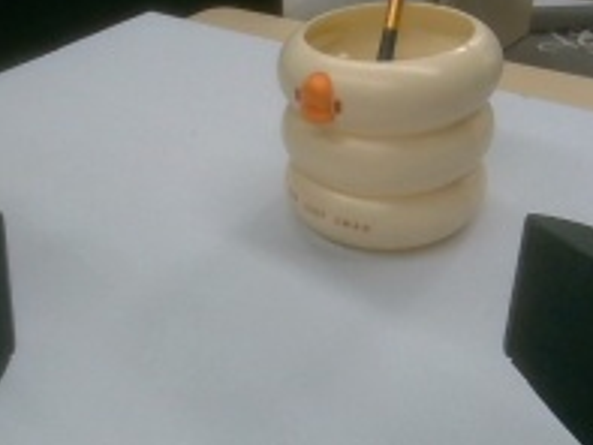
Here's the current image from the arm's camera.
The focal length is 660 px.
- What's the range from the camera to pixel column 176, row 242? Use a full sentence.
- From the viewpoint of this photo, pixel column 176, row 242 is 13.9 inches away.
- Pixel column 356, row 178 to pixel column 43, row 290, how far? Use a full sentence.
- Pixel column 356, row 178 and pixel column 43, row 290 sit about 6.5 inches from each other.
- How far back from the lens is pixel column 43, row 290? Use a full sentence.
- From the viewpoint of this photo, pixel column 43, row 290 is 12.7 inches away.
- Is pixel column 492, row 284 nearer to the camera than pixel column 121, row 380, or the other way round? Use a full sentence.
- Between pixel column 121, row 380 and pixel column 492, row 284, the one more in the foreground is pixel column 121, row 380.
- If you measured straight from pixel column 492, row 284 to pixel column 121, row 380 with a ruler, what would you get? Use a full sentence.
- The actual distance between pixel column 492, row 284 and pixel column 121, row 380 is close to 6.9 inches.
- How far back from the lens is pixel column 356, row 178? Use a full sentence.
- Along the camera's viewing axis, pixel column 356, row 178 is 12.3 inches out.
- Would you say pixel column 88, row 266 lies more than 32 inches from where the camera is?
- No.
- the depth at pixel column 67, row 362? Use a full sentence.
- Measured from the camera, pixel column 67, row 362 is 11.1 inches away.
